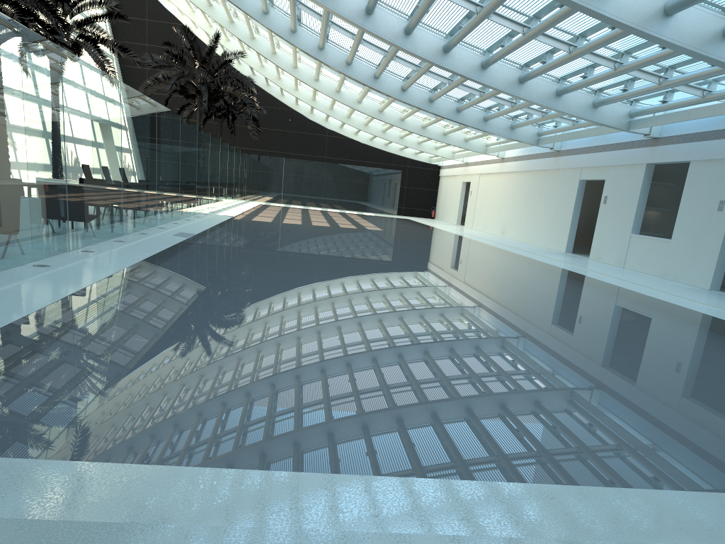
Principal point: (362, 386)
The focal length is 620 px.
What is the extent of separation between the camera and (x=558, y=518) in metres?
2.70

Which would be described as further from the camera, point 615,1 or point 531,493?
point 615,1

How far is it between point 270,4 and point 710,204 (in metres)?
14.0

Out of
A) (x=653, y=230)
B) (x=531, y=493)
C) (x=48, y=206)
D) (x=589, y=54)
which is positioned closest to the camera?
(x=531, y=493)

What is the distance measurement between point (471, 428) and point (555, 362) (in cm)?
220

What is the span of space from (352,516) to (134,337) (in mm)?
3131

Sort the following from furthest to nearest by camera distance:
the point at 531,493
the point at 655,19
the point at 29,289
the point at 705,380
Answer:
the point at 655,19 → the point at 29,289 → the point at 705,380 → the point at 531,493

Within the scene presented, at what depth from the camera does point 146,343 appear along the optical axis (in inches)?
189

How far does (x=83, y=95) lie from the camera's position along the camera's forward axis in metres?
9.03

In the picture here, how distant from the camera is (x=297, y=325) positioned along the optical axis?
5.95 metres

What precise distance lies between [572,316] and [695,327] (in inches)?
68.1

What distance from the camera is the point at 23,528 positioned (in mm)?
2177

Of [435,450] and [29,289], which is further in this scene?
[29,289]

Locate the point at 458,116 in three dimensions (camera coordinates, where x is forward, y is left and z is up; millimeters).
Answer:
(20206, -3140, 8848)

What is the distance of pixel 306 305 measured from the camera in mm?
6977

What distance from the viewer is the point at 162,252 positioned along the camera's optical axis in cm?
1020

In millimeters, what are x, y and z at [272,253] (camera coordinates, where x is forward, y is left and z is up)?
(11731, 1716, 2540)

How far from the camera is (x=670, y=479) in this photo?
10.8 ft

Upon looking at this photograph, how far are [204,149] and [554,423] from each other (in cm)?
1943

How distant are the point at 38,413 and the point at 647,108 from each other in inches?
593

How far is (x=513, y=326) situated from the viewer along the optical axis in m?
7.01

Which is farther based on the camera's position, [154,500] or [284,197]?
[284,197]

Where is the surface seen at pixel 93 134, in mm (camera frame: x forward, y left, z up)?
(9561, 4173, 3912)
